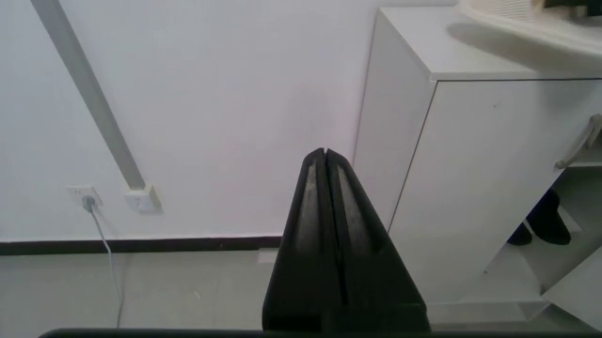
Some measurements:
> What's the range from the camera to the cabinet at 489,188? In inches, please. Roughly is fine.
17 in
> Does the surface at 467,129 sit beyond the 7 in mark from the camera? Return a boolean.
True
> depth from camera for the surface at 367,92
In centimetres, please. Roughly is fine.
56 cm
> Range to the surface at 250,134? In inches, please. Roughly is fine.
26 in
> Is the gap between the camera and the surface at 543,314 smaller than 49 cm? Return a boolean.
False
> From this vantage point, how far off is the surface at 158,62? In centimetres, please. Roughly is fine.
54 cm
